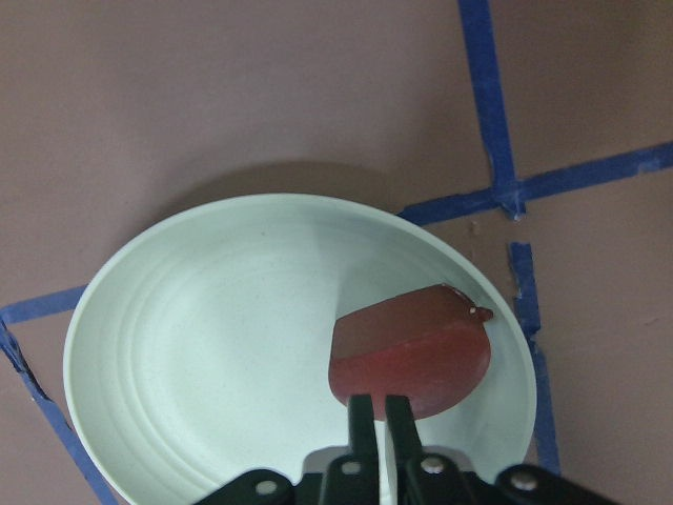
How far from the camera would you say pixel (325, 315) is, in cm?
21.2
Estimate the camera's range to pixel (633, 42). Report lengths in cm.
16.7
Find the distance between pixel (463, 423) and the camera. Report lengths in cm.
22.6
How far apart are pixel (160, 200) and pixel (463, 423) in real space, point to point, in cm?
16.7
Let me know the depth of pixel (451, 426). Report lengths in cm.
22.9
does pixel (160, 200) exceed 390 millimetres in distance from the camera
nope
